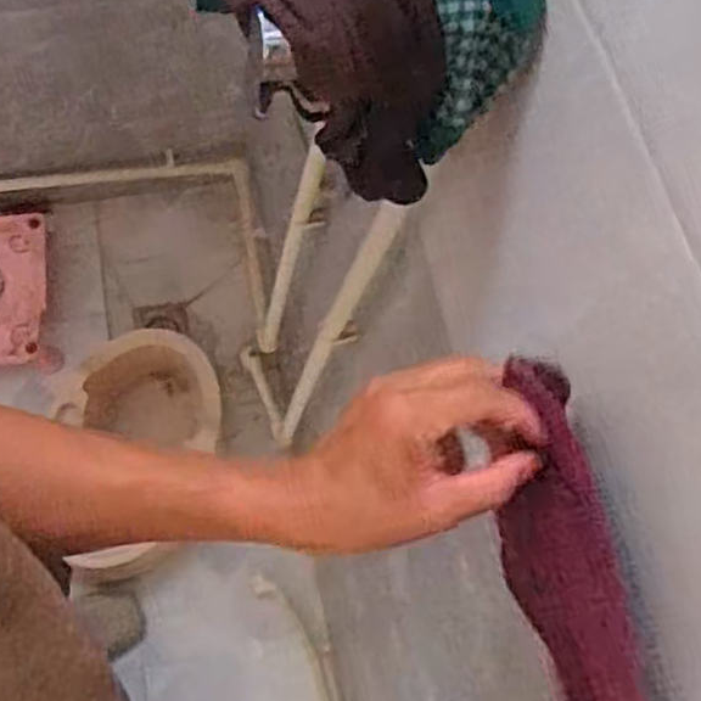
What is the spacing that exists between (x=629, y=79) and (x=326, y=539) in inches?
10.11

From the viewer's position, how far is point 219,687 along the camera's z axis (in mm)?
1398

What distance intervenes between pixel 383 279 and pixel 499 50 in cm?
35.4

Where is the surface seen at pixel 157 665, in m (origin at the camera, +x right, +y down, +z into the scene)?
(-0.322, 0.503, 1.397)

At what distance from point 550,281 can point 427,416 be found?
0.385 feet

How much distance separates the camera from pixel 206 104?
135.1 centimetres

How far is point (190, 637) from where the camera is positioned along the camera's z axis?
55.35 inches

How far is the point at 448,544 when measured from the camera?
54.26 inches

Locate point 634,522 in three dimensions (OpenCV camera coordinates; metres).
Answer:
(0.131, 0.078, 0.454)

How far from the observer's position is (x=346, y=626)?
1.407m

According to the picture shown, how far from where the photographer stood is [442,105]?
46.2cm

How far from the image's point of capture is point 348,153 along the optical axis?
0.483 metres

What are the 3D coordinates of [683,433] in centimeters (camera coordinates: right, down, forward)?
(13.9, 3.2, 40.7)

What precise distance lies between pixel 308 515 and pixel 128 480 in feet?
0.301

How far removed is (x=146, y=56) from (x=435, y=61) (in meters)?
0.903

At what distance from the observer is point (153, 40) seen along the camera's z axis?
1.186 meters

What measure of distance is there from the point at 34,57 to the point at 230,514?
38.39 inches

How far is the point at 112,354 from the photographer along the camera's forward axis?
136.3 cm
